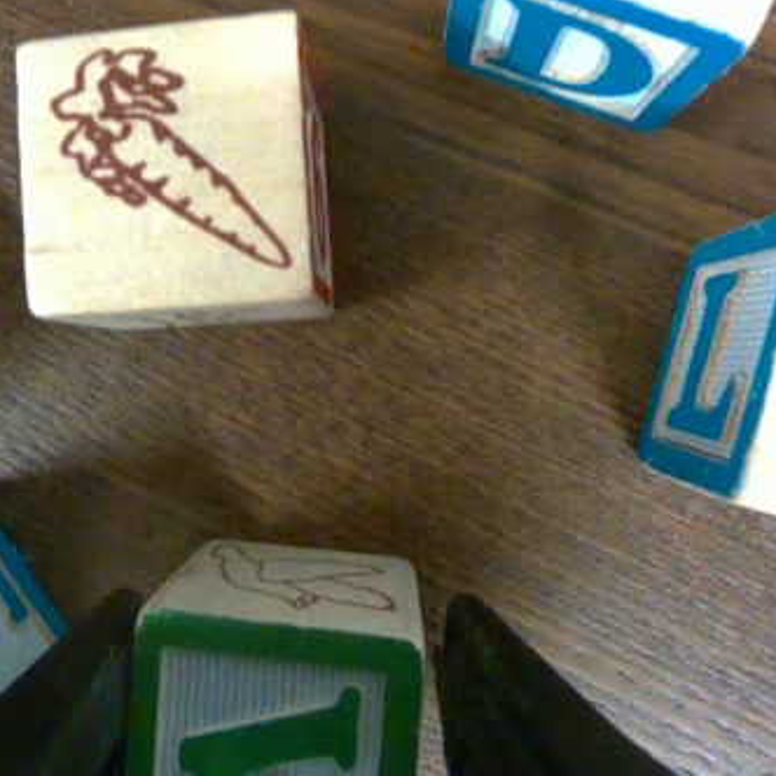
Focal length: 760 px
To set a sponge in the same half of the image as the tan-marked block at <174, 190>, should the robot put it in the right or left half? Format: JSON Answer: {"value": "left"}
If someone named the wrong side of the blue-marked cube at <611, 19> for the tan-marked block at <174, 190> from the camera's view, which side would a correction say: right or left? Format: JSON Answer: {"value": "left"}
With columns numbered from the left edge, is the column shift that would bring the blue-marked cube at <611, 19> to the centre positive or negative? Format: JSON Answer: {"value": "negative"}
